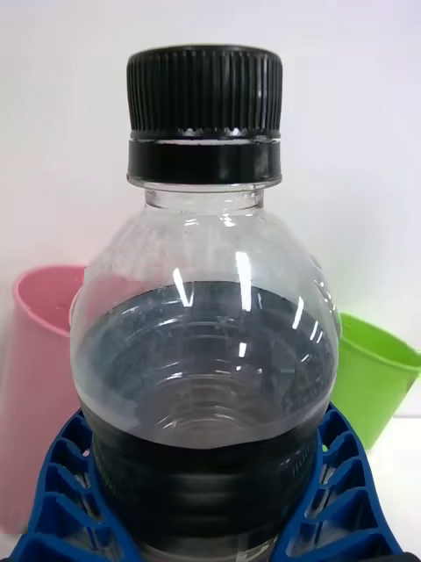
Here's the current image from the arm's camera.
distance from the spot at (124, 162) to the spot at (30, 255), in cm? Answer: 14.6 cm.
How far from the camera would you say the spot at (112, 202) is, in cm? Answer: 38.6 cm.
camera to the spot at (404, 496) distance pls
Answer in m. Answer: 0.541 m.
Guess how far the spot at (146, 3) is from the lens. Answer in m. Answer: 0.322 m.
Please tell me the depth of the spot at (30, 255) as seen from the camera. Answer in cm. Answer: 38.1 cm.
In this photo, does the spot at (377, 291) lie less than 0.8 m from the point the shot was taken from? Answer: Yes.
